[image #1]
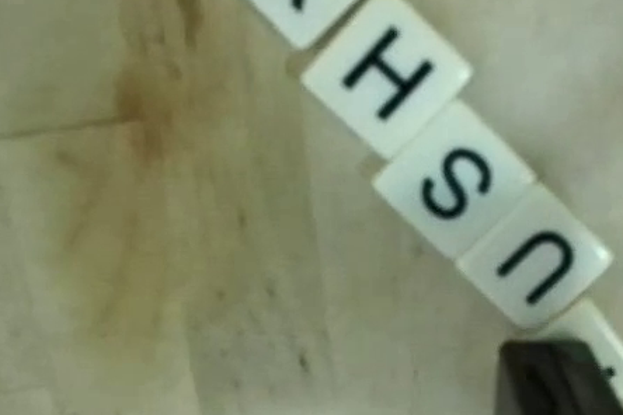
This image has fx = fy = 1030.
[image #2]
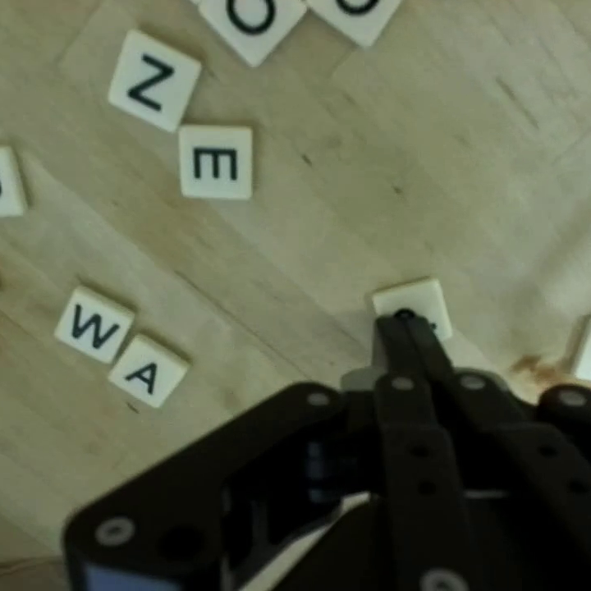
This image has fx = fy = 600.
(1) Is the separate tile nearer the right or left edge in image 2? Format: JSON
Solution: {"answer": "left"}
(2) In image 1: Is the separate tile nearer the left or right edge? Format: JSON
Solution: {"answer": "right"}
